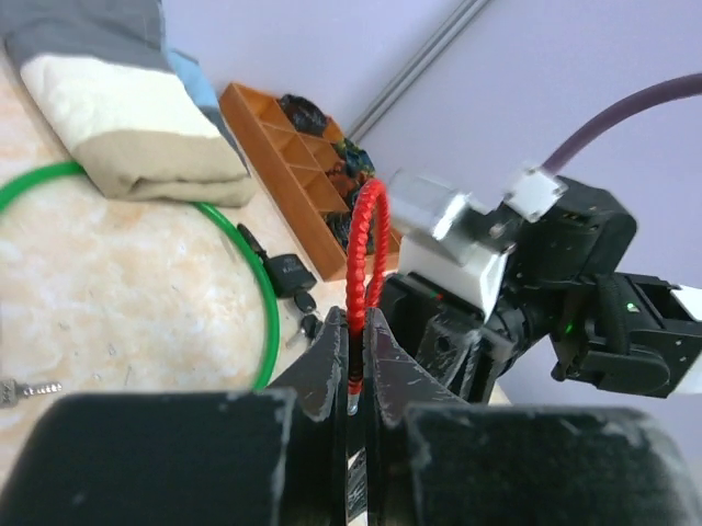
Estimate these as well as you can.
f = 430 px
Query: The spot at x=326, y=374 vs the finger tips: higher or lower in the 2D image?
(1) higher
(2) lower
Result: 2
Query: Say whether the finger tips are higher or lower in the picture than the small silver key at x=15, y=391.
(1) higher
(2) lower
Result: 1
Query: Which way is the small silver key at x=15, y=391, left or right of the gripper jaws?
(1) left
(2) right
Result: 1
